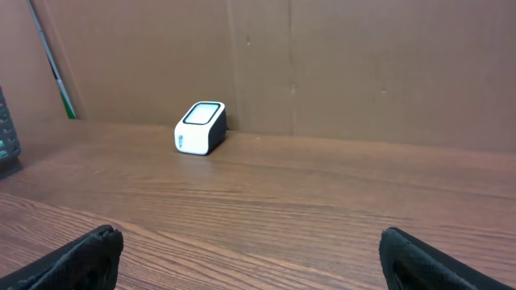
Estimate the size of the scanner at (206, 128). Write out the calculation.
True size ≈ 12.6 cm
Opposite edges: (175, 128), (227, 128)
Size in pixels = 227 - 175 = 52 px
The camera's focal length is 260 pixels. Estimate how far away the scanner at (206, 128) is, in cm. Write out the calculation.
Distance from the camera = focal length * true size / size in pixels = 260 * 12.6 / 52 = 63.0 cm
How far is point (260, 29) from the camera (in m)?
0.59
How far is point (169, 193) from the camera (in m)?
0.46
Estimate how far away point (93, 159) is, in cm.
61.1
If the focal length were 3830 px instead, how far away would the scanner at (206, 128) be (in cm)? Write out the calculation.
Distance from the camera = focal length * true size / size in pixels = 3830 * 12.6 / 52 = 928.0 cm
